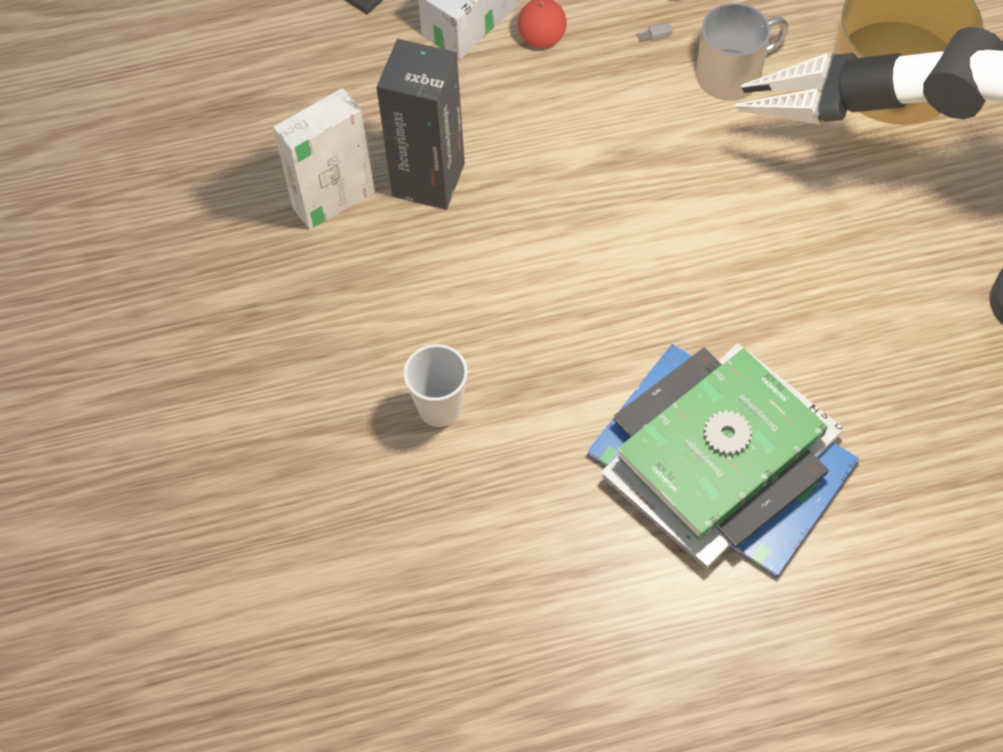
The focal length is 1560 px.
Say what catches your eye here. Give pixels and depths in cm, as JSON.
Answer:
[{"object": "cup", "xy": [436, 381], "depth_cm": 175.4}, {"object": "mug", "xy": [735, 37], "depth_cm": 196.9}]

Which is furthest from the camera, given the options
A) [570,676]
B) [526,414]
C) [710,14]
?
[710,14]

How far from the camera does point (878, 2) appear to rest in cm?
197.1

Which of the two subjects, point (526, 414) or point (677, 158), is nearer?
point (526, 414)

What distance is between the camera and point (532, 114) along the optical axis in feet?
6.41

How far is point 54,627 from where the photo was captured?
5.406 ft

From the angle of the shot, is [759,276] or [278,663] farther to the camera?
[759,276]

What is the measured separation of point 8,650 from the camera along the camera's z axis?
5.371 ft

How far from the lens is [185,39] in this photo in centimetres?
202.2

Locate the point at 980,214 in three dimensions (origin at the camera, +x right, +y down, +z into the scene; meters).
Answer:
(0.574, -0.194, 1.868)

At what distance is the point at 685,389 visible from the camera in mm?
1727

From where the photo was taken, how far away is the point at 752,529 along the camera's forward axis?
164.7cm

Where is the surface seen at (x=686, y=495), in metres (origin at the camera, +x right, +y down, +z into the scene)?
(0.195, 0.125, 1.644)

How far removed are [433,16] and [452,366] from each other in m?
0.50

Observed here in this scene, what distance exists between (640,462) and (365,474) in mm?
305

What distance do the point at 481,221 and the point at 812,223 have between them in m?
0.40

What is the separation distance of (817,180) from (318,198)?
23.77 inches

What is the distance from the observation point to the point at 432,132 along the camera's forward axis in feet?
5.76
